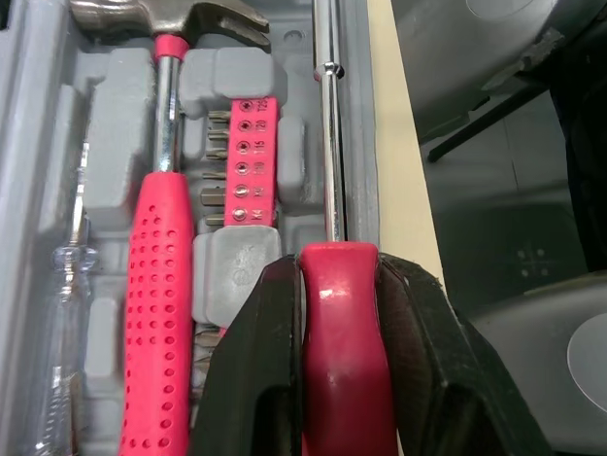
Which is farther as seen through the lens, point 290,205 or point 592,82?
point 592,82

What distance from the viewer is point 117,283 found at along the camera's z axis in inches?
4.97

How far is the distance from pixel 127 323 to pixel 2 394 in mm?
39

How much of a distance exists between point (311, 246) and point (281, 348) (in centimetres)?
3.4

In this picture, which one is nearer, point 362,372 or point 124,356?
point 362,372

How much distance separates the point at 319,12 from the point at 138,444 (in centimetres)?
14.4

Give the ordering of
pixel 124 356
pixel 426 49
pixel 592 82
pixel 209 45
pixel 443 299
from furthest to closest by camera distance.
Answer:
1. pixel 426 49
2. pixel 592 82
3. pixel 209 45
4. pixel 124 356
5. pixel 443 299

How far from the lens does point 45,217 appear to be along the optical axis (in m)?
0.124

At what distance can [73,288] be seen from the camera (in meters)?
0.124

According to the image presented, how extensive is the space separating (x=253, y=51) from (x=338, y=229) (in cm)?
7.2

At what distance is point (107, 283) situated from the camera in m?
0.126

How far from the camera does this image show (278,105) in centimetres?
13.5

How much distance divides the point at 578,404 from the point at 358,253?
19.8cm

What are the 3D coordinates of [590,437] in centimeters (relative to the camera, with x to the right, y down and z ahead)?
(15.3, 11.2, 20.3)

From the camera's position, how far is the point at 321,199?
0.131 meters

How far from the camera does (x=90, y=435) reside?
0.383 ft

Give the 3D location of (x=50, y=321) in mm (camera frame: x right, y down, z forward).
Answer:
(-79, 29, 120)

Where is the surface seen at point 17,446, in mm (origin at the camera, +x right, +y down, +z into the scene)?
(-82, 63, 109)

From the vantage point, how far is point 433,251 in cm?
14.2

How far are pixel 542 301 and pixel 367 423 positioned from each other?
0.203 metres

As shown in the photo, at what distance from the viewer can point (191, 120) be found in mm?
138

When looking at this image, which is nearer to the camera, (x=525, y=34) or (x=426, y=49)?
(x=525, y=34)

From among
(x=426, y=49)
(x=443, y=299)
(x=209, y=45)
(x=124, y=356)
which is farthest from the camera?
(x=426, y=49)
